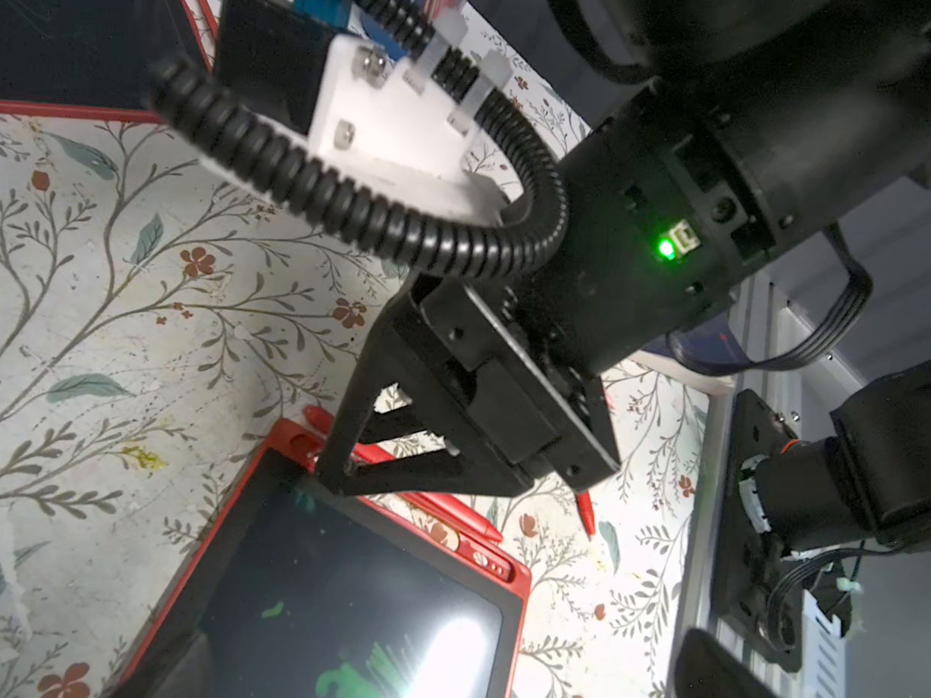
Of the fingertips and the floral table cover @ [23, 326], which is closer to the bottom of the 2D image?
the fingertips
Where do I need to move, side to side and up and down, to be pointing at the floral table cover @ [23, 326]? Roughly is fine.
16 centimeters to the left and 1 centimeter up
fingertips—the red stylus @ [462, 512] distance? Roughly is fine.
16 centimeters
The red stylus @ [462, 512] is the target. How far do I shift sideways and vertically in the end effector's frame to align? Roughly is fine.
1 centimeter to the right and 9 centimeters down
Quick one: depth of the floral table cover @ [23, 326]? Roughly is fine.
19 centimeters
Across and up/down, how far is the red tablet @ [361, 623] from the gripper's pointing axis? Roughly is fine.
3 centimeters to the left and 9 centimeters down
